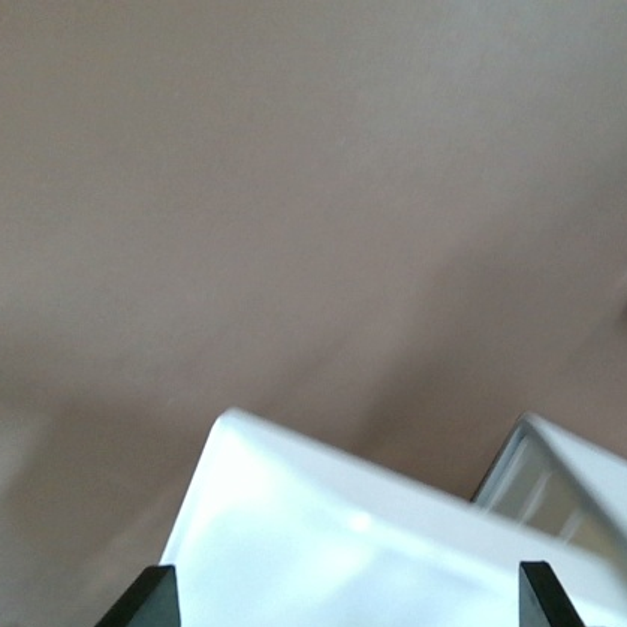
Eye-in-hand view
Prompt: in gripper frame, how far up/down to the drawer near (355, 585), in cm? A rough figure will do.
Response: down by 5 cm

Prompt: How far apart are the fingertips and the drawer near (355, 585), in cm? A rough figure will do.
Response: about 11 cm

